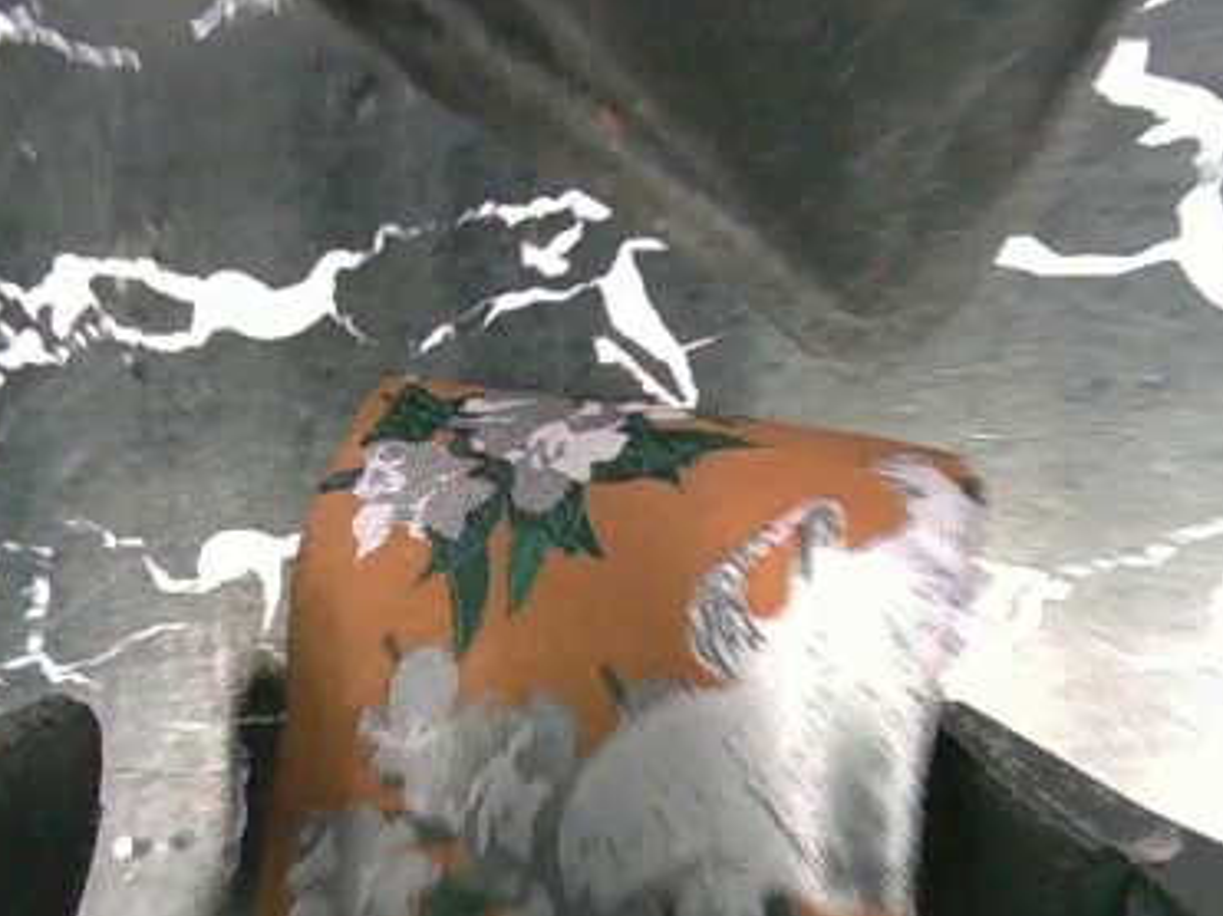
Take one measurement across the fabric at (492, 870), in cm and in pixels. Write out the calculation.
Real size ≈ 5.8 cm
Opposite edges: (265, 852), (909, 904)
Size in pixels = √((909 - 265)² + (904 - 852)²) = 646 px
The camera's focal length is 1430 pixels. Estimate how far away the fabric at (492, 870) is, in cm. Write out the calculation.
Depth = focal length · real size / size in pixels = 1430 · 5.8 / 646 = 12.8 cm
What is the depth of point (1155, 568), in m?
0.180
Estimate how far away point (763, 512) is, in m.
0.134
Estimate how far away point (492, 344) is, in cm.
18.7
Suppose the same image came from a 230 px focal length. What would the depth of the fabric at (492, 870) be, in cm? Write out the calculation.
Depth = focal length · real size / size in pixels = 230 · 5.8 / 646 = 2.1 cm
